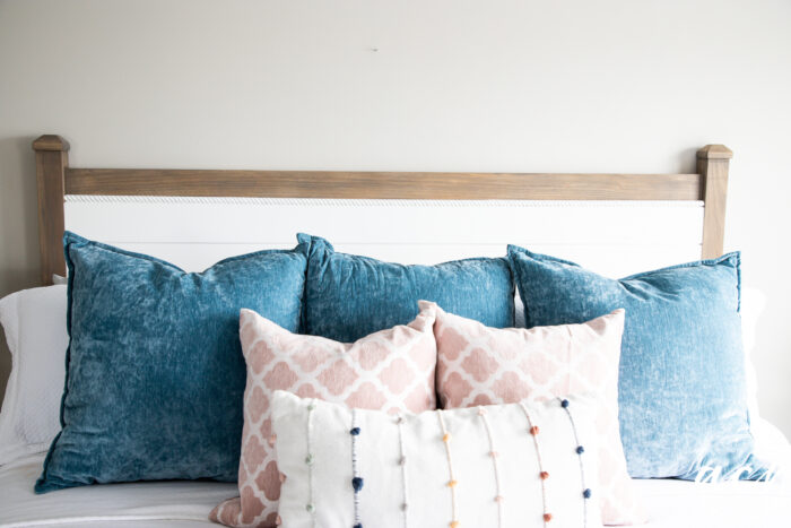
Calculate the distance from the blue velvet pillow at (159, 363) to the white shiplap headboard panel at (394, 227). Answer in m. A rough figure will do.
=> 0.9 m
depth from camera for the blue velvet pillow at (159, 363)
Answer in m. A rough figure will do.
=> 1.7 m
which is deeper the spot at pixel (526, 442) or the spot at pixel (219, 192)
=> The spot at pixel (219, 192)
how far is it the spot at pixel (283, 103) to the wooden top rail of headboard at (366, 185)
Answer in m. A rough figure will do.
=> 0.4 m
